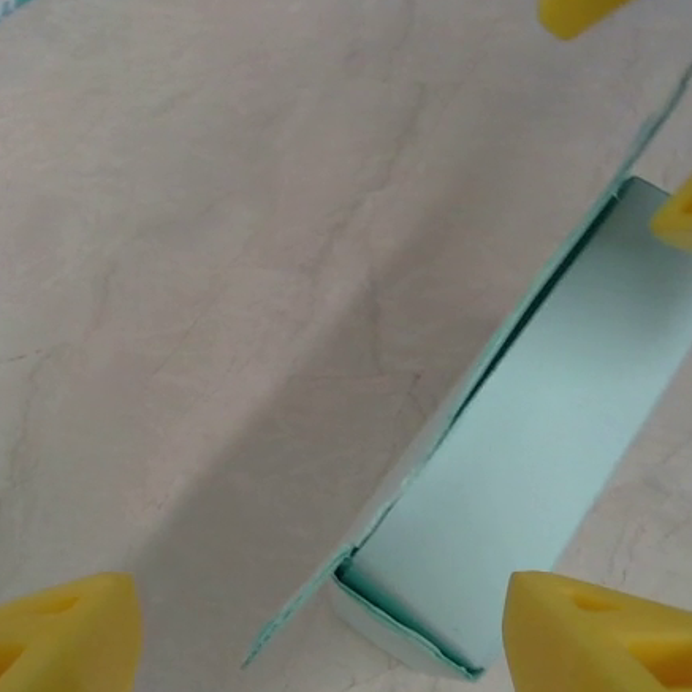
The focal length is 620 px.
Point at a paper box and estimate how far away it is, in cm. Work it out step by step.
Position in the image: (491, 488)
Edges: (466, 379), (603, 483)
Apparent size = √((603 − 466)² + (483 − 379)²) = 172 px
Physical size ≈ 4.1 cm
Depth = focal length × physical size ÷ apparent size = 620 × 4.1 ÷ 172 = 14.8 cm
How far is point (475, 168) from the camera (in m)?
0.34
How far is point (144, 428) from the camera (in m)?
0.29
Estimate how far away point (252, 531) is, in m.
0.26
